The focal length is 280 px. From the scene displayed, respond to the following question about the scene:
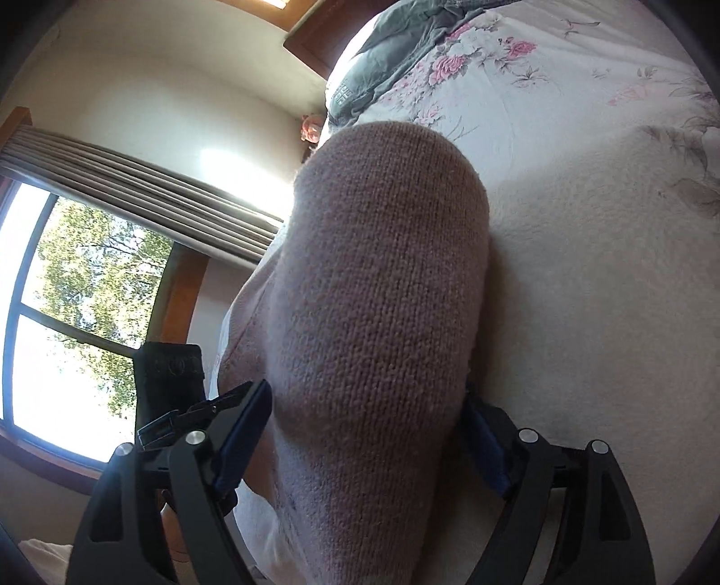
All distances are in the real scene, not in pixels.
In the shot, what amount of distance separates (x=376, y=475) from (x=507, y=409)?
65mm

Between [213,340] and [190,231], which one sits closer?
[190,231]

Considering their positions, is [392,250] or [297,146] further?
[297,146]

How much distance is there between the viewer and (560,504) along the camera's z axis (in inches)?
2.77

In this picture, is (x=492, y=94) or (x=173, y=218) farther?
(x=173, y=218)

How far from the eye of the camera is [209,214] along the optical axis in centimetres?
119.3

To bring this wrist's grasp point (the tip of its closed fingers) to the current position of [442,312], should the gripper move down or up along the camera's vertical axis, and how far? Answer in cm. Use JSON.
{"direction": "up", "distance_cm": 3.5}

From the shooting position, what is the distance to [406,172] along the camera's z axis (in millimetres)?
105

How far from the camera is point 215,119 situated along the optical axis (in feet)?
4.407

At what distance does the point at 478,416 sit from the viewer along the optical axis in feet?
0.297

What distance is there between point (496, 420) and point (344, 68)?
1347mm

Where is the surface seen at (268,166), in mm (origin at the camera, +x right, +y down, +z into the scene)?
(-611, -939, 1611)

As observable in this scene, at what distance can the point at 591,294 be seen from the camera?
9.6cm

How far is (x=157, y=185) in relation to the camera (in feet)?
3.293

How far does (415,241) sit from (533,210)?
0.299 feet

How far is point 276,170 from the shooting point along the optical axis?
165.4 cm

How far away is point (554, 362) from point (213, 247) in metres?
1.406

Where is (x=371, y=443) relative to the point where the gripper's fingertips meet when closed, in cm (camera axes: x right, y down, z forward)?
(0.3, 1.1, -4.1)

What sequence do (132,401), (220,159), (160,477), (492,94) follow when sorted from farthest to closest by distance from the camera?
(220,159), (132,401), (492,94), (160,477)

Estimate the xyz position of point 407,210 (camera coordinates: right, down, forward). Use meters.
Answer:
(0.019, -0.038, 0.104)

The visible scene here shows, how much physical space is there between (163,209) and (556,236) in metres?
1.457

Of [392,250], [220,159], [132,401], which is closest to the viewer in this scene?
[392,250]

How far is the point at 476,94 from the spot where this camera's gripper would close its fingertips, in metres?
0.650

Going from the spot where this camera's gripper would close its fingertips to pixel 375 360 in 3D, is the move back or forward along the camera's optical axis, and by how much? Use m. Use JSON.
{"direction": "back", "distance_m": 0.038}

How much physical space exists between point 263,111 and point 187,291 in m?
1.428

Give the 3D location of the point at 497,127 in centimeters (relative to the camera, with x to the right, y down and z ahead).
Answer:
(23.7, -31.0, 35.9)

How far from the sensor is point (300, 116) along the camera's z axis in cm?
176.8
